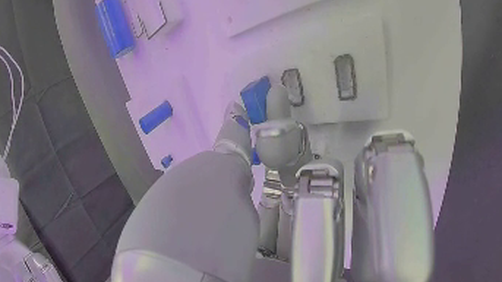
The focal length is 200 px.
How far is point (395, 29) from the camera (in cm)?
8.6
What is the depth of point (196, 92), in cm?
19.8
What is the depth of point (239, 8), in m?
0.129
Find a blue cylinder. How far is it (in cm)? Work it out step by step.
Pixel: (161, 111)
Endpoints: (142, 127), (170, 106)
Apparent size = sqrt((170 - 142)^2 + (127 - 106)^2) = 35 px
Actual size ≈ 3.8 cm
Distance = focal length * actual size / apparent size = 200 * 3.8 / 35 = 21.7 cm
